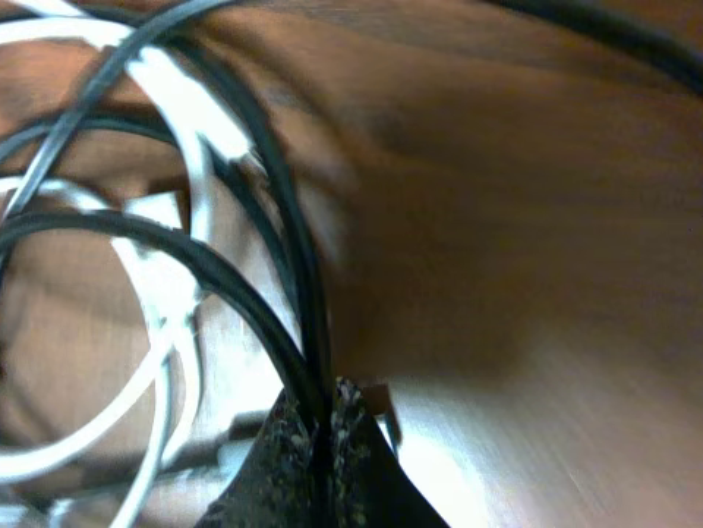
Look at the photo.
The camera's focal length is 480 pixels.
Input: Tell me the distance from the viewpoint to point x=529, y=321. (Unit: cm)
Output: About 9.6 cm
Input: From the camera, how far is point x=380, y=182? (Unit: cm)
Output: About 9.5 cm
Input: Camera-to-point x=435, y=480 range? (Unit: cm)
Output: About 10.5 cm
